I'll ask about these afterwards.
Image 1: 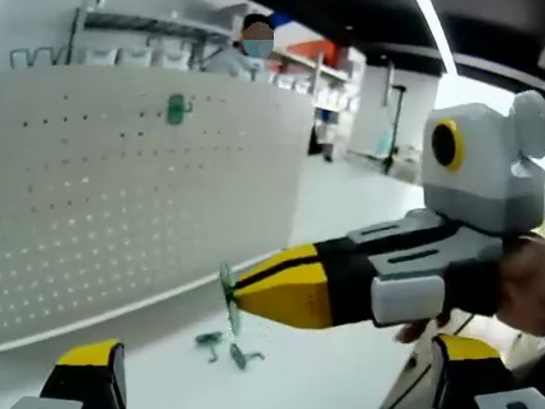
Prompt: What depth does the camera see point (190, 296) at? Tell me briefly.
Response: 45.5 cm from the camera.

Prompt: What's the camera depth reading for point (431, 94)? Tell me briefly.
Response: Looks like 444.9 cm.

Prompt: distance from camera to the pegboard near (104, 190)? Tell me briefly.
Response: Estimated at 30.8 cm.

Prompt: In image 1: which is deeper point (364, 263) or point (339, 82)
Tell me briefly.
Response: Point (339, 82) sits farther back.

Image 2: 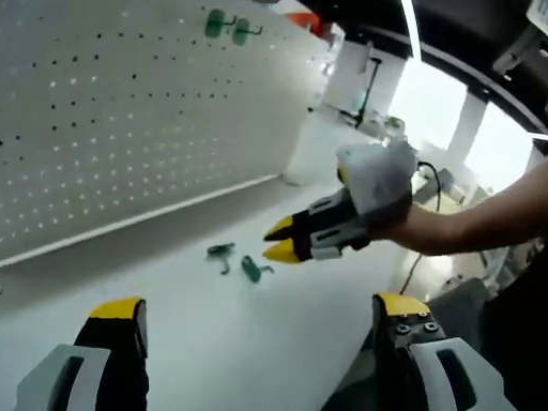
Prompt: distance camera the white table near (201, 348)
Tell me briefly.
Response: Close to 21.1 cm.

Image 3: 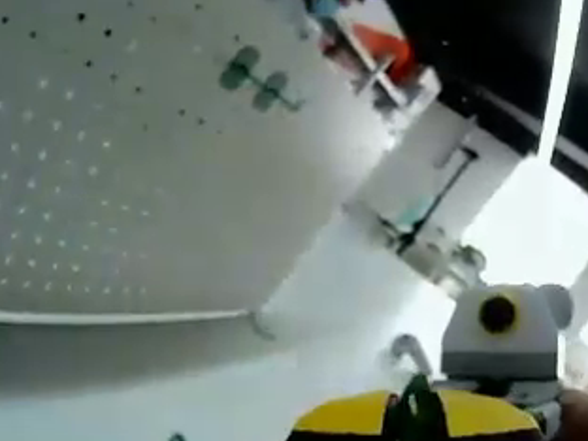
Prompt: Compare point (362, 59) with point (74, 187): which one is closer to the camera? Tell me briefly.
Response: Point (74, 187) is closest.

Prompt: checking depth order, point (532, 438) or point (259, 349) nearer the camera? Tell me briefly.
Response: Point (532, 438) is closest.

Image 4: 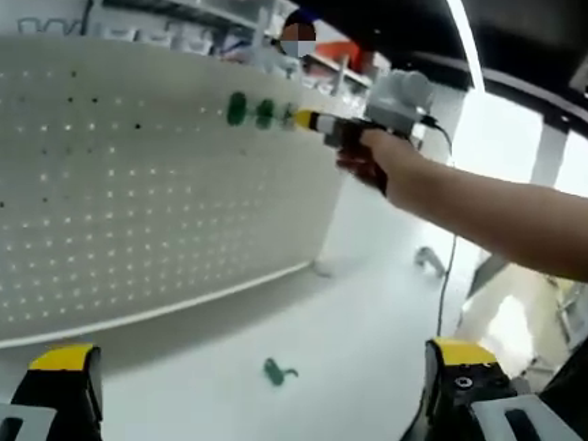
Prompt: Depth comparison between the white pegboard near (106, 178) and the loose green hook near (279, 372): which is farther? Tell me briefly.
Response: The loose green hook, I'd say.

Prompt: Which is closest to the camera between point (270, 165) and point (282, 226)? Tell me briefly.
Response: Point (270, 165) is nearer the lens.

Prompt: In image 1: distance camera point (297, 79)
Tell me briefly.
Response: 351.4 cm or so.

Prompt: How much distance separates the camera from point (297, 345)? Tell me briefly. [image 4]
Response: 42.9 cm.

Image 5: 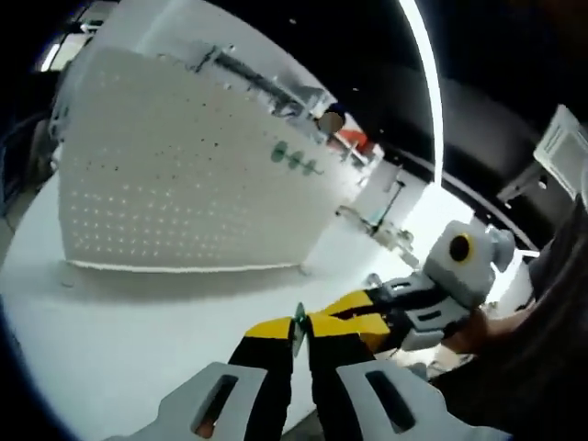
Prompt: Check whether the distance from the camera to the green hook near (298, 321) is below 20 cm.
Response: yep

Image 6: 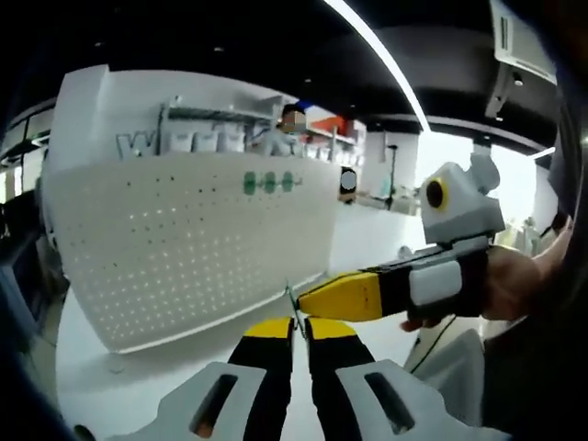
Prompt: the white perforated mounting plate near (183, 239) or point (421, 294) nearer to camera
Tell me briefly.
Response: Point (421, 294) is closer to the camera.

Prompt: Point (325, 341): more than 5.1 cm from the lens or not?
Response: yep

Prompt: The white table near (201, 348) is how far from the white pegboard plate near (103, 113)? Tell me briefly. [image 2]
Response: Approximately 29.6 cm.

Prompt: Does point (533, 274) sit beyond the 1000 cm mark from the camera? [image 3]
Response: nope

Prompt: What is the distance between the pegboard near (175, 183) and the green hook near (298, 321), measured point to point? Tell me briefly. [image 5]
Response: 29.3 cm

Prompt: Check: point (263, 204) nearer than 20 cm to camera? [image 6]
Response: nope

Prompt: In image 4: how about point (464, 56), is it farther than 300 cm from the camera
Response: yep

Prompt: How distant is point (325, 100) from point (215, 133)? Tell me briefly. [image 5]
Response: Just about 297.1 cm.

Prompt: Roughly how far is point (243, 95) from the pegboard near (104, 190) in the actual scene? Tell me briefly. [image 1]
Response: Roughly 25.9 cm in a straight line.

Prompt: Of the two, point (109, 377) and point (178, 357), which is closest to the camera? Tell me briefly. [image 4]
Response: Point (109, 377) is closer to the camera.

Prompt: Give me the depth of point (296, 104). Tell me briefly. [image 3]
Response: Approximately 42.1 cm.

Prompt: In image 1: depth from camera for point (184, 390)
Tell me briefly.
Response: Close to 27.8 cm.

